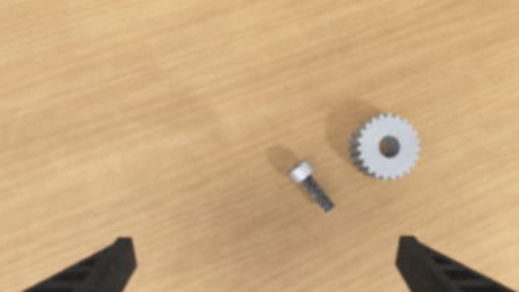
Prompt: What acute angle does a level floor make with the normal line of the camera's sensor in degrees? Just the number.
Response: 84

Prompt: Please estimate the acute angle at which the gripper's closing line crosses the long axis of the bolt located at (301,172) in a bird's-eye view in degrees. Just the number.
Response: 51

